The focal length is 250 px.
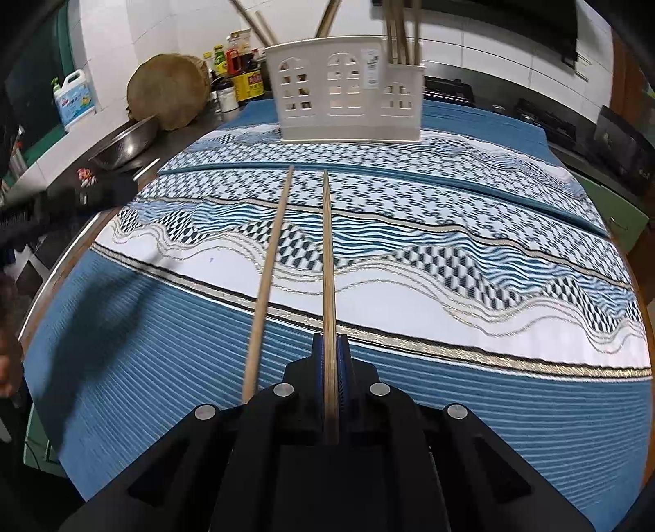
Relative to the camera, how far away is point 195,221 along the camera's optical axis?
0.714ft

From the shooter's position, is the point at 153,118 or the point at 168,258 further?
the point at 153,118

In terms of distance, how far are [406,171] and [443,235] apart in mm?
94

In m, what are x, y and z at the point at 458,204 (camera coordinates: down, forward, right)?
(-0.065, 0.195, 0.117)

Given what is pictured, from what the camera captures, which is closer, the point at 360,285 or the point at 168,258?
the point at 360,285

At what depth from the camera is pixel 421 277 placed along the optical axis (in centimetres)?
15.5

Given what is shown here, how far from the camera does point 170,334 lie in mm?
146

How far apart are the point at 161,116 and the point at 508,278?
1.008 metres

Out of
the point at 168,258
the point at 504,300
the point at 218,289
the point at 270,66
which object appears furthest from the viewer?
the point at 270,66

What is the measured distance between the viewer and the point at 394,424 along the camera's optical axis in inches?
2.45

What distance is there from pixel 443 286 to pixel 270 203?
0.539 ft

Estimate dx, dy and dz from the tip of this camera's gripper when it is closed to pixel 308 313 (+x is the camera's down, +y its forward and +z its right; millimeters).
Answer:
(-16, 19, -12)

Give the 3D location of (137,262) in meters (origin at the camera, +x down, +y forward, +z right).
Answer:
(-0.016, 0.199, -0.188)

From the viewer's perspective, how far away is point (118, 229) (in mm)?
246

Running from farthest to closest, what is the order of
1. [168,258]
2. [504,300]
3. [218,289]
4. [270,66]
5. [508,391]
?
1. [270,66]
2. [168,258]
3. [218,289]
4. [504,300]
5. [508,391]

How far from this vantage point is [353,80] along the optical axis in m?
0.224

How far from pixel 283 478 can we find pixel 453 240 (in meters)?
0.180

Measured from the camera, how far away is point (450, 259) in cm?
16.1

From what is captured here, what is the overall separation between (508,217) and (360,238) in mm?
144

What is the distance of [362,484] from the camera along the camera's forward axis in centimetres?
4.4

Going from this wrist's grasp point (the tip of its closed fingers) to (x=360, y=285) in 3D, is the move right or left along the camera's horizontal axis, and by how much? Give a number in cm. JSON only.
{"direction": "right", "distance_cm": 2.0}

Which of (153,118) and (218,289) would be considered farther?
(153,118)

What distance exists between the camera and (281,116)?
284 millimetres

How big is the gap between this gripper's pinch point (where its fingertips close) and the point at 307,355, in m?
0.013

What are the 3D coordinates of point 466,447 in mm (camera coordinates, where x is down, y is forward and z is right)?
(46, 49, 38)

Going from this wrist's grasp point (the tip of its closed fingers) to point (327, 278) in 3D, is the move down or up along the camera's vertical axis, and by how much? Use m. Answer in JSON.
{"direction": "up", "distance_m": 0.037}

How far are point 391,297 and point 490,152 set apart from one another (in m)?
0.287
